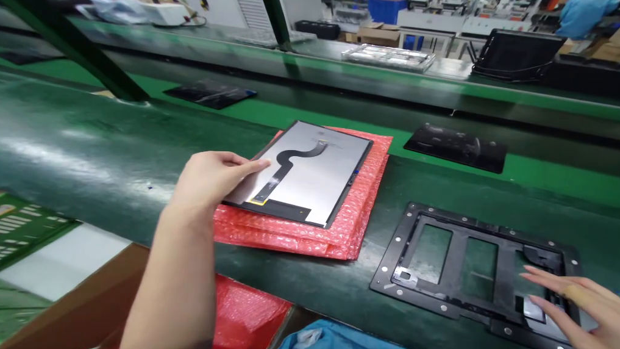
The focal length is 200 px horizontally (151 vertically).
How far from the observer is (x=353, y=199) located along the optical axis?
28.7 cm

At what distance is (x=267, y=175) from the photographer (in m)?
0.324

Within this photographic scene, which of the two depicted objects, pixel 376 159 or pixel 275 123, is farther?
pixel 275 123

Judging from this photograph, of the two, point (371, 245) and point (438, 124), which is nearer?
point (371, 245)

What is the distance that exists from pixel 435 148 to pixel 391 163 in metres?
0.134

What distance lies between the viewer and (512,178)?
331 millimetres

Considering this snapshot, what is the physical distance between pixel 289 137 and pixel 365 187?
0.169 meters

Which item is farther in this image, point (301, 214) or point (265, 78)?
point (265, 78)

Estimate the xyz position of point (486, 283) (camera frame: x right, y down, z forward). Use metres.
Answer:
(0.244, 0.207, 0.213)

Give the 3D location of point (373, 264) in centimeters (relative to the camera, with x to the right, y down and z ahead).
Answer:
(9.1, 17.9, 27.9)

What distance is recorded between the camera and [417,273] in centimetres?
25.2

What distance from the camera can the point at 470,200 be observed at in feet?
1.034

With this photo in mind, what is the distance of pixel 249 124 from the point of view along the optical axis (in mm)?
608

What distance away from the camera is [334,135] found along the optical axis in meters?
0.373

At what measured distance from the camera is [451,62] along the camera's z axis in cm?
187.4

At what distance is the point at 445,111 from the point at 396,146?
291mm

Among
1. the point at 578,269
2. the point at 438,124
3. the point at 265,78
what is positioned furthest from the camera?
the point at 265,78

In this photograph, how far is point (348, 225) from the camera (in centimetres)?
26.1

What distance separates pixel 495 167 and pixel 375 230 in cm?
33.7

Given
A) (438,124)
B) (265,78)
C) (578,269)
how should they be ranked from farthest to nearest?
1. (265,78)
2. (438,124)
3. (578,269)

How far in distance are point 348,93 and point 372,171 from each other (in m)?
0.517

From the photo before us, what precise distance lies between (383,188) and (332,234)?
178 mm

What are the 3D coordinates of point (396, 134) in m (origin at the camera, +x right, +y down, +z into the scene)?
(0.217, -0.139, 0.495)
